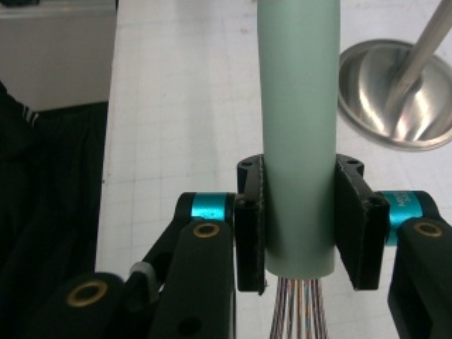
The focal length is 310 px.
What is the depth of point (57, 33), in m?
1.193
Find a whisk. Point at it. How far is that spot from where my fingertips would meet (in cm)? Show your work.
Where the fingertips would meet: pixel (289, 187), depth ≈ 11.2 cm
Whisk: pixel (300, 319), depth ≈ 9.0 cm
Ahead = object depth - fingertip depth = 9.0 - 11.2 = -2.2 cm
Right of the fingertips ≈ 0.1 cm
Down from the fingertips ≈ 3.8 cm
Total distance = √(ahead² + right² + down²) = √((-2.2)² + 0.1² + 3.8²) = 4.4 cm
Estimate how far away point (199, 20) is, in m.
0.361
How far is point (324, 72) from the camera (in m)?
0.082
